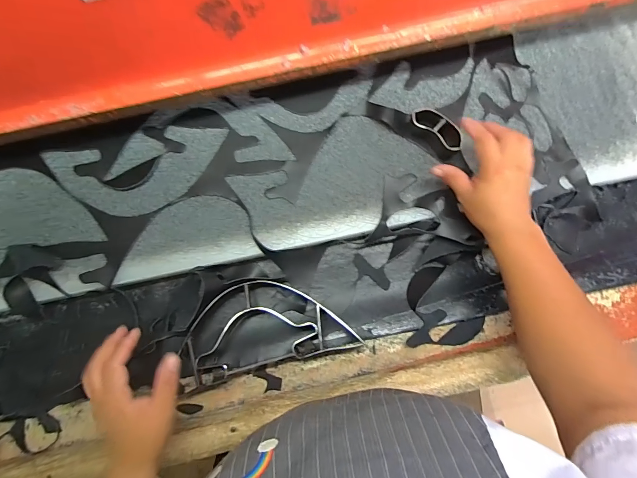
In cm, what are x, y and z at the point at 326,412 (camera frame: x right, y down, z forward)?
(0.7, 15.1, 30.0)

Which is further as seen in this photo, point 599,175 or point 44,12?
point 599,175

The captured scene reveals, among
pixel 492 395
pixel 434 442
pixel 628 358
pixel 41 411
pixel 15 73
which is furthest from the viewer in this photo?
pixel 492 395

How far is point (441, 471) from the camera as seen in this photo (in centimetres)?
22.7

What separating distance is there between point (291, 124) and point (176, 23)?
0.623 feet

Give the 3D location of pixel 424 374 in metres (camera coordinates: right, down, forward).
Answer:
(0.135, 0.171, 0.436)

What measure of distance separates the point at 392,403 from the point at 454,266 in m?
0.270

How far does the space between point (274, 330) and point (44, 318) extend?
1.091 feet

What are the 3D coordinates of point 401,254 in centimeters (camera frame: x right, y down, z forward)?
(12.1, 2.3, 50.3)

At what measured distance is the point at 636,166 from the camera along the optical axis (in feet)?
1.585

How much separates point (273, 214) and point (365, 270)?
156 mm

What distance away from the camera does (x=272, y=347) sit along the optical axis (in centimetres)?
48.0

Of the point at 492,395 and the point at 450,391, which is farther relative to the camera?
the point at 492,395

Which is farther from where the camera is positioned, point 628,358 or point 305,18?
point 305,18

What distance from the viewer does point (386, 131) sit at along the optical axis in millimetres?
496

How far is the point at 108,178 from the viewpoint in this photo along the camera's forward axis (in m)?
0.490

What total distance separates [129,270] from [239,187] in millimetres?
187

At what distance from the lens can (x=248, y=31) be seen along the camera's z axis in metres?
0.394

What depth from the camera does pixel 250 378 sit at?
0.465m

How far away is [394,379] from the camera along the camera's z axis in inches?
17.22

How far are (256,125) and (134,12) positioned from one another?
0.196 metres

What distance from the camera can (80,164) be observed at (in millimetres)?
500

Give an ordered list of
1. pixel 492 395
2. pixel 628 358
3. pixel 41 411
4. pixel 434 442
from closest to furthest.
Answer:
pixel 434 442 < pixel 628 358 < pixel 41 411 < pixel 492 395
